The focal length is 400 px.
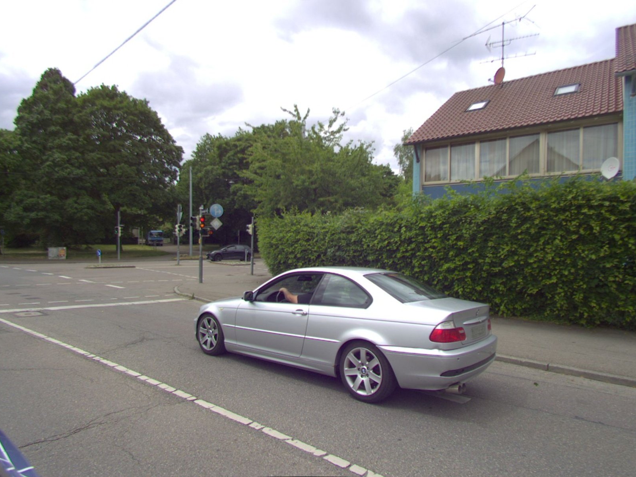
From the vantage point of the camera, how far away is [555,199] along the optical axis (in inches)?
312

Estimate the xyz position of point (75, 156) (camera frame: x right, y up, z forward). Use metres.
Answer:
(-22.03, 7.28, 35.47)

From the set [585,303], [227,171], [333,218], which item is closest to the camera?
[585,303]

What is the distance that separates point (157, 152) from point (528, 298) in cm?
4020

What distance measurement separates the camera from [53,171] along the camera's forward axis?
34.4 m

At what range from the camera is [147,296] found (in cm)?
1197

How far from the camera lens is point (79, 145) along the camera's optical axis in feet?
119

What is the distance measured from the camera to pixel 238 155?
1579 inches

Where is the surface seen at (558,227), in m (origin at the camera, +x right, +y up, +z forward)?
(4.69, 0.21, 7.86)

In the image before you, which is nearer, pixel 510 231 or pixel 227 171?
pixel 510 231

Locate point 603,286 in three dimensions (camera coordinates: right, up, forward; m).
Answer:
(5.44, -0.88, 7.71)

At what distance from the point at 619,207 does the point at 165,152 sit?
41191mm

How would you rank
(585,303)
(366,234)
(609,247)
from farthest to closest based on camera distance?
(366,234) → (585,303) → (609,247)

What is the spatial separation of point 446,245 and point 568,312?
2.76 metres

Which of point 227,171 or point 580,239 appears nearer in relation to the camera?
point 580,239

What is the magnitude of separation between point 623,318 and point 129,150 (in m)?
39.8

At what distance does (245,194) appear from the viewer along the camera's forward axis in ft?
126

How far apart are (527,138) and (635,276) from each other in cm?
860

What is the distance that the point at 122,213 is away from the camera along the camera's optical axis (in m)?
44.6

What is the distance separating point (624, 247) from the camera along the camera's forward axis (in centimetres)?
728

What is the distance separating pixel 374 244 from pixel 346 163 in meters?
8.31

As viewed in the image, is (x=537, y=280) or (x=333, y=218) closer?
(x=537, y=280)

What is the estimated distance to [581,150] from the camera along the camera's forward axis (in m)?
13.5
